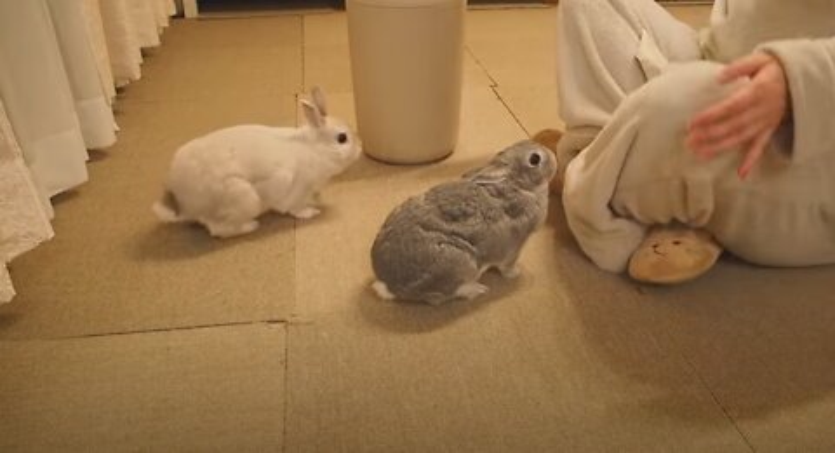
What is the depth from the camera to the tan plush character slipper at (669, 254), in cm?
87.9
